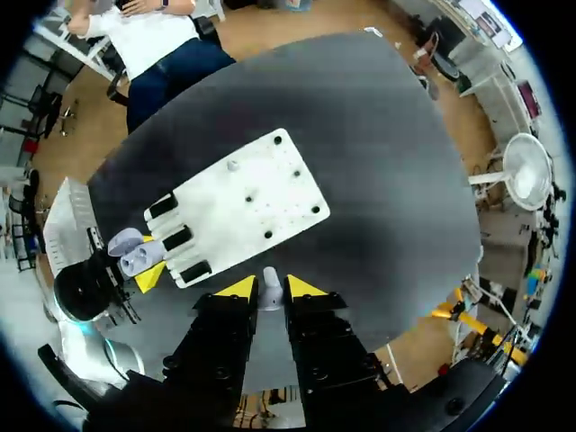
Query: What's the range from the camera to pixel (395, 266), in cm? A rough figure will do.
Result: 29 centimeters
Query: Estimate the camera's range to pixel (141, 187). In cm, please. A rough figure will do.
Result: 30 centimeters
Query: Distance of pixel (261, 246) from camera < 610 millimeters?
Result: Yep
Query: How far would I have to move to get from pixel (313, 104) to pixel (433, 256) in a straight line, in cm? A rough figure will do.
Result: 38 centimeters
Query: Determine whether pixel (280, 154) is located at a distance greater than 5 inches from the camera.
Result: Yep
